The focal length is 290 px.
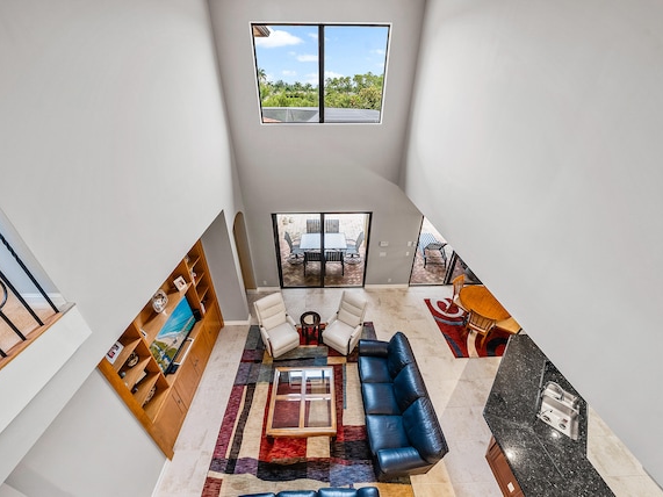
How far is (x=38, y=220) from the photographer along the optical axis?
1.80 meters

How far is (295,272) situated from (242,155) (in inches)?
133

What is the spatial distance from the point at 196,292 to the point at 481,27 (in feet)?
17.9

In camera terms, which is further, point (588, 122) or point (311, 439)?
point (311, 439)

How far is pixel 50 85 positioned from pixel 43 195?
28.6 inches

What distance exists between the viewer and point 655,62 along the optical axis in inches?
67.5

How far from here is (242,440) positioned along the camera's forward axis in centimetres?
430

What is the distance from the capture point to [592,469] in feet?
10.5

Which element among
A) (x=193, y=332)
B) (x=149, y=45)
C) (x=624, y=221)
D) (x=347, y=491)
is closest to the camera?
(x=624, y=221)

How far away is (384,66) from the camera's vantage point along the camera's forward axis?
16.6ft

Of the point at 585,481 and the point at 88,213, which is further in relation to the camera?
the point at 585,481

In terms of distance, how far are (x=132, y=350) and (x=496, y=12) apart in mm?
5364

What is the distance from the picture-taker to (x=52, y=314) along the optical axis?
194cm

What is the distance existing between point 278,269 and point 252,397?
302 centimetres

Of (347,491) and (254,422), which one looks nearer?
(347,491)

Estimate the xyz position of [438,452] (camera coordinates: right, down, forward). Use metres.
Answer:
(1.27, 2.44, 3.54)

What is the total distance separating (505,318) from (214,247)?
5640 millimetres

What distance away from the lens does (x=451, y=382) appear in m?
5.24

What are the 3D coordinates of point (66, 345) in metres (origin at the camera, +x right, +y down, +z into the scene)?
(-1.82, 0.67, 1.95)

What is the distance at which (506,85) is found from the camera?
2.85 meters

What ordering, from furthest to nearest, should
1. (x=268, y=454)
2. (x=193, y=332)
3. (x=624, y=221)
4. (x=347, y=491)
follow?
(x=193, y=332), (x=268, y=454), (x=347, y=491), (x=624, y=221)

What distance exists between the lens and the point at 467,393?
200 inches

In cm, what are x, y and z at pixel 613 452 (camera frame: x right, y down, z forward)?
(328, 238, 352)
